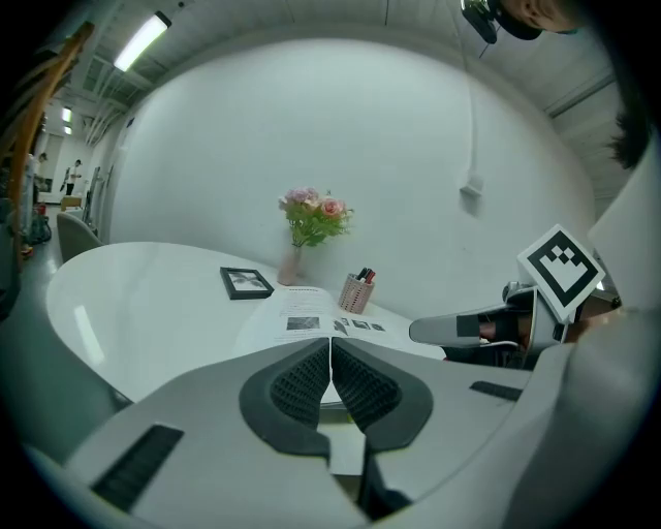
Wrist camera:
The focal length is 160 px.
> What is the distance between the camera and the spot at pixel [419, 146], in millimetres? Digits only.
493
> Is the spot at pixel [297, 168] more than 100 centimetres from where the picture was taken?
no
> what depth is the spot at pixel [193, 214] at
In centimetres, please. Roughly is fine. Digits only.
63
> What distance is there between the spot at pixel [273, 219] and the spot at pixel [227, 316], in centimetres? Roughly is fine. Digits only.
44
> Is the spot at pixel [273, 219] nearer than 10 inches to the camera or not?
no
